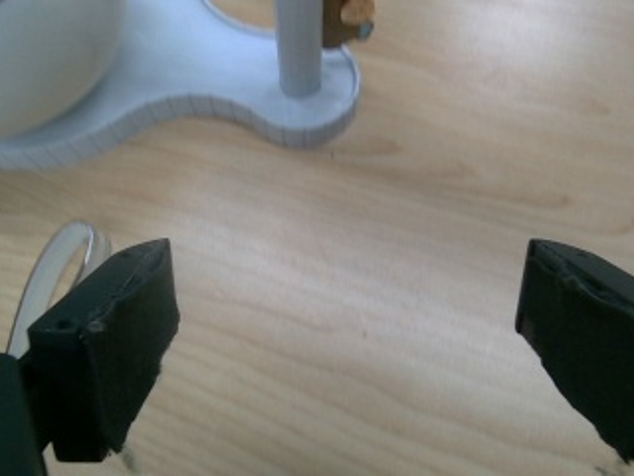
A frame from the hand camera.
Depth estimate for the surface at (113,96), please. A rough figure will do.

Around 20 cm.

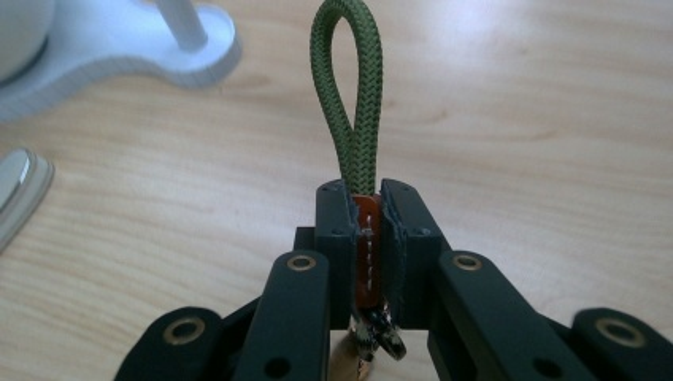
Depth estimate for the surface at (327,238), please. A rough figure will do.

Around 7 cm.

